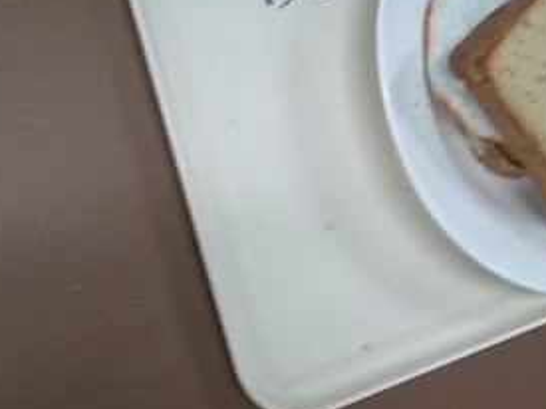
How far does the spot at (449, 392) lie from the point of view of this shot (cm)? No need to be exact. Reply in plain English.
=> The distance between the lens and the spot at (449, 392) is 38 cm.
Find the distance between the tray at (276, 215) and the camera. In cm, please. No need to be exact. Reply in plain English.
=> Measured from the camera, the tray at (276, 215) is 35 cm away.
Compute the norm of the vector from the spot at (503, 340) to the spot at (328, 179). In cm, please. No need to be exact. Reply in plain English.
=> A string stretched from the spot at (503, 340) to the spot at (328, 179) would measure 13 cm.
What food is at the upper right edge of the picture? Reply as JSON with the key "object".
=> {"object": "bread"}
I want to know how far the tray at (276, 215) is from the spot at (92, 74). In cm, please. No need to be exact. Reply in plain English.
=> As the crow flies, the tray at (276, 215) to the spot at (92, 74) is 10 cm.
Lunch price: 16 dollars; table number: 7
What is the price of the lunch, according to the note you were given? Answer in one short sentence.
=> The lunch costs 16 dollars.
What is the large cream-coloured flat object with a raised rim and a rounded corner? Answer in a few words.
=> A tray
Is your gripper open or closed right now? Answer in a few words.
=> Can't tell, gripper not visible
